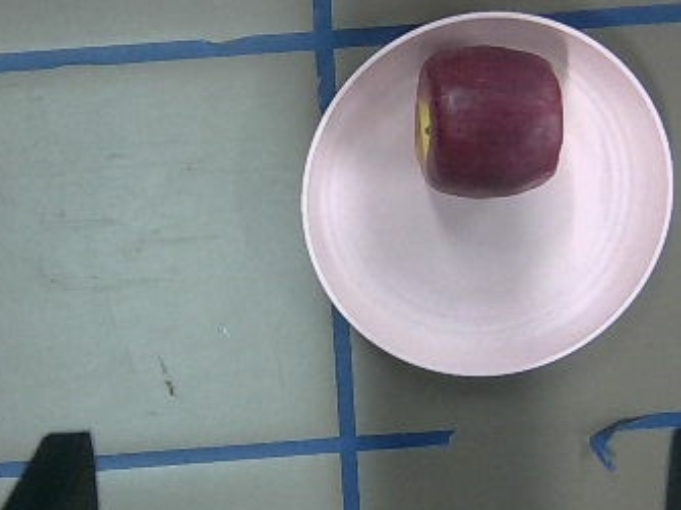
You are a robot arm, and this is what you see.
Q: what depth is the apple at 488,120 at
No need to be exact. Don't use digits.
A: Forty-four centimetres.
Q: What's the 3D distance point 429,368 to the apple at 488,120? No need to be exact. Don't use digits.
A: Sixteen centimetres.
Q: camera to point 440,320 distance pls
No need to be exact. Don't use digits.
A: Fifty-four centimetres.
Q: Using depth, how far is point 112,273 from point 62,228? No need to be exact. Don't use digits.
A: Four centimetres.
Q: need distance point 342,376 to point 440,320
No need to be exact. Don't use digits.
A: Seven centimetres.
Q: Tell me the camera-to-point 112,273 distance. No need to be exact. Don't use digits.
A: Fifty-three centimetres.
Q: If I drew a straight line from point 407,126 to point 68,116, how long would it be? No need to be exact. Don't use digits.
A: Eighteen centimetres.
